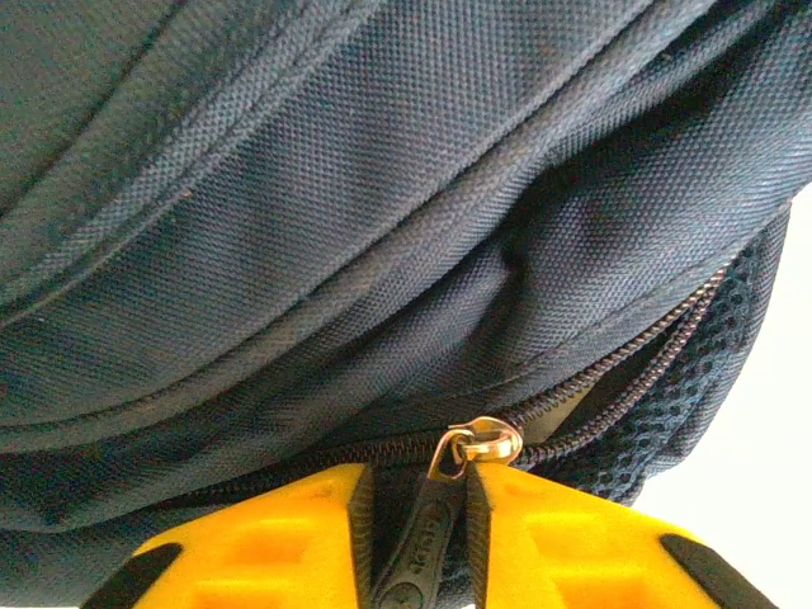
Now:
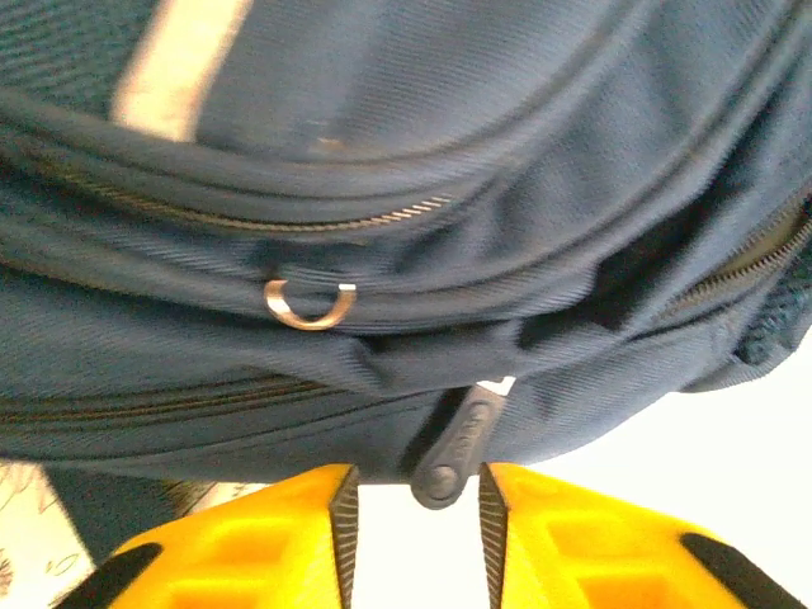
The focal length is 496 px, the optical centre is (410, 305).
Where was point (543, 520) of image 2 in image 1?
on the gripper
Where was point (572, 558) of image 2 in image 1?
on the gripper
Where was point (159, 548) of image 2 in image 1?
on the gripper
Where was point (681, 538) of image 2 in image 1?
on the gripper
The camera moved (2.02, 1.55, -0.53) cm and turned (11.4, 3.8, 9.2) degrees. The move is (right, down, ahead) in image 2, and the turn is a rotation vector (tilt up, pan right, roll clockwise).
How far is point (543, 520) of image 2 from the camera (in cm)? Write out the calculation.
In image 1: it moves with the camera, so can't triangulate
Depth ≈ 6.8 cm
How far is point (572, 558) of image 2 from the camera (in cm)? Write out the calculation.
In image 1: it moves with the camera, so can't triangulate
Depth ≈ 6.0 cm
